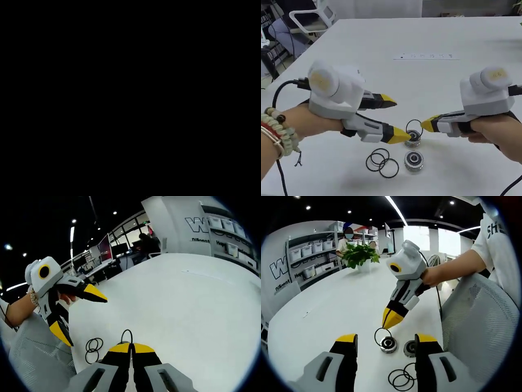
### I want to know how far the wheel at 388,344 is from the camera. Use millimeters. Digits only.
176

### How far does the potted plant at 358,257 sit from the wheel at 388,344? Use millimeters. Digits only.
738

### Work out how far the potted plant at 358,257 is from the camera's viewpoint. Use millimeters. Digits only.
684

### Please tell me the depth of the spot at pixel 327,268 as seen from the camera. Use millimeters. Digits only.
1866

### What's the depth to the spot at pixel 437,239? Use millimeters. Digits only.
3964

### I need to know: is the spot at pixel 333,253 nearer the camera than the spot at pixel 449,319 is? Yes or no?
No

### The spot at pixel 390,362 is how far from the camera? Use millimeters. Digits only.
152

